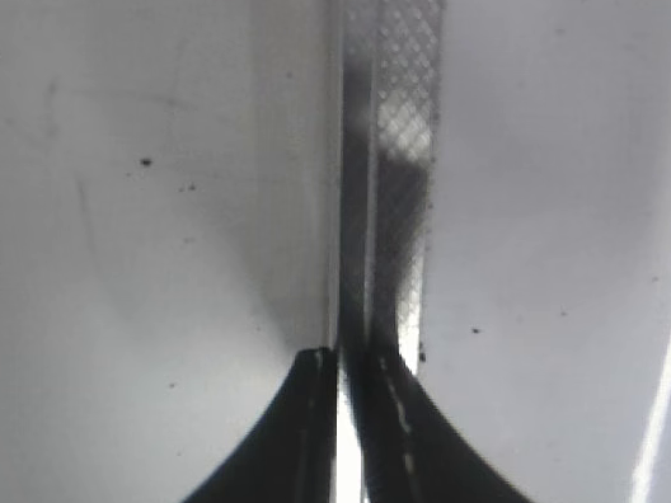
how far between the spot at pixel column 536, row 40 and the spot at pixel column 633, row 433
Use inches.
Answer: About 3.3 inches.
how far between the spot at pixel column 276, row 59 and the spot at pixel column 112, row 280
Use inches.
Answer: About 1.9 inches.
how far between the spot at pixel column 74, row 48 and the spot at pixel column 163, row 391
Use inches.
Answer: About 2.5 inches.
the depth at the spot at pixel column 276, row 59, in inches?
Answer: About 3.8 inches.
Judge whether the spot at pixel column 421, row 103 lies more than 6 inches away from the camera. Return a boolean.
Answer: False
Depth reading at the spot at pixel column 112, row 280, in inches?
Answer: Estimated at 4.4 inches.
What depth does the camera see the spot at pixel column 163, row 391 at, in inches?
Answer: The spot at pixel column 163, row 391 sits about 4.8 inches away.
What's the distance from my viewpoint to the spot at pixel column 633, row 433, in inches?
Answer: Roughly 5.2 inches.
